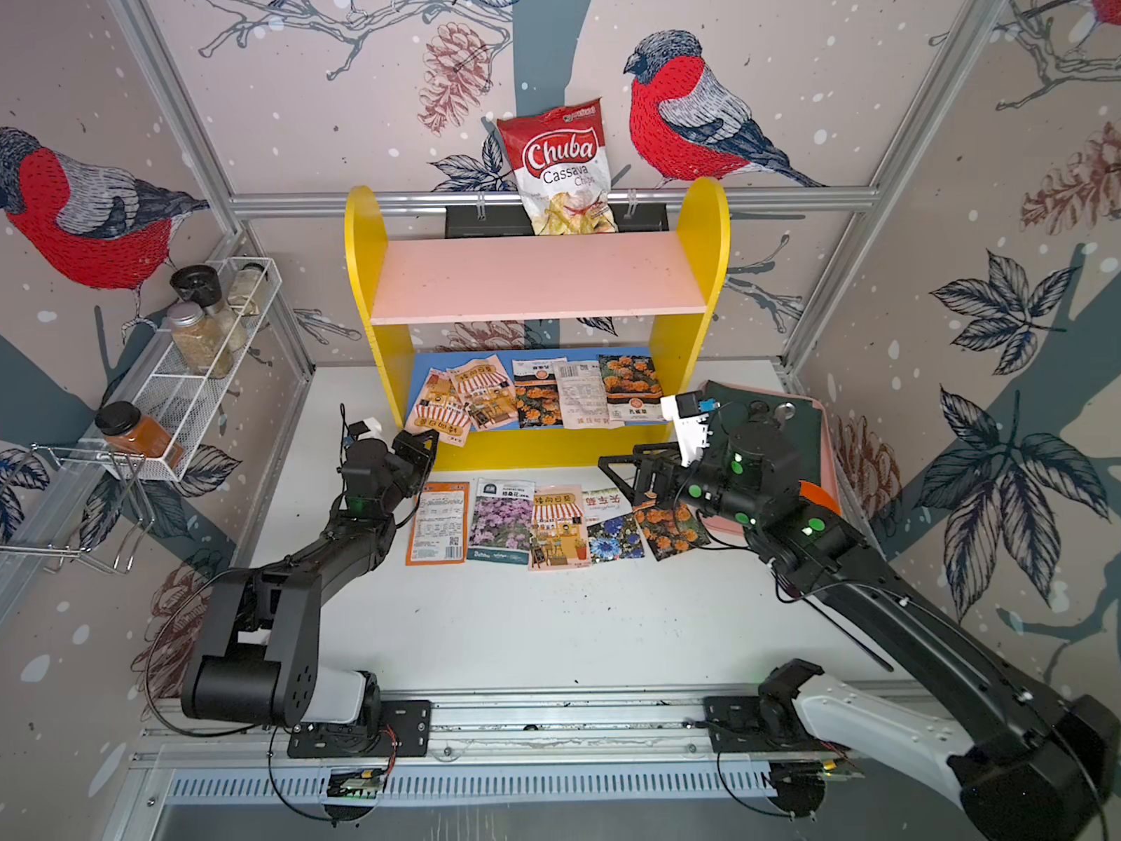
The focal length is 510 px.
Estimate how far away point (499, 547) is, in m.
0.926
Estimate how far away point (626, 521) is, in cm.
96.2
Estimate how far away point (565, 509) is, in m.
0.975
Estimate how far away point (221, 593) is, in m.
0.465
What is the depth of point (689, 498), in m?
0.626
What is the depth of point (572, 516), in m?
0.971
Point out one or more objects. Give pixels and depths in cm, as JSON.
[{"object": "white wire spice rack", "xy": [186, 375], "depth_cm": 78.5}, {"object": "silver lid spice jar", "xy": [197, 341], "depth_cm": 72.5}]
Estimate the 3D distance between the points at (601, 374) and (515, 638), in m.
0.506
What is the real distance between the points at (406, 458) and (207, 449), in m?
0.404
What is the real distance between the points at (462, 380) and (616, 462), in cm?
43.7
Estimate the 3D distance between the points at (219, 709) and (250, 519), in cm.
68.0
